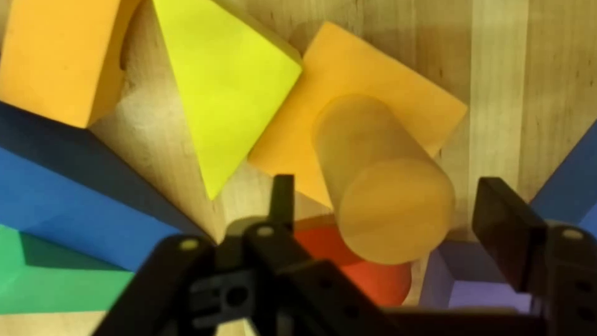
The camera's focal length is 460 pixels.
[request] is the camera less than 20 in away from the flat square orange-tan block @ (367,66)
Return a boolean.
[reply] True
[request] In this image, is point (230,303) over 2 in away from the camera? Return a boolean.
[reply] True
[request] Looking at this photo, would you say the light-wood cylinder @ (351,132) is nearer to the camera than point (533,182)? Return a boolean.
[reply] True
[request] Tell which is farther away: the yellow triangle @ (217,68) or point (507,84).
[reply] Point (507,84)
